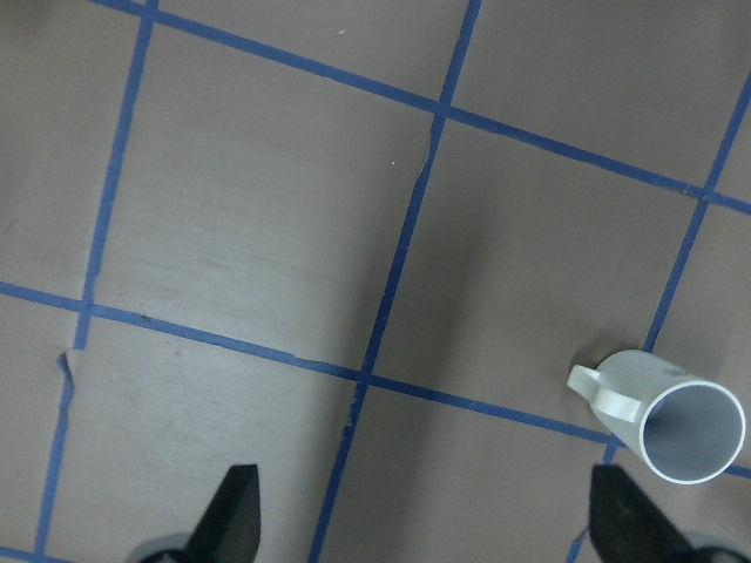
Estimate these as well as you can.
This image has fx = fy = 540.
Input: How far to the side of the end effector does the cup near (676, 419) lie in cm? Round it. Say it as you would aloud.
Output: Right twenty-four centimetres.
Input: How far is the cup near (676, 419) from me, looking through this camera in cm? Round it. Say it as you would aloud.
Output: Forty-seven centimetres.
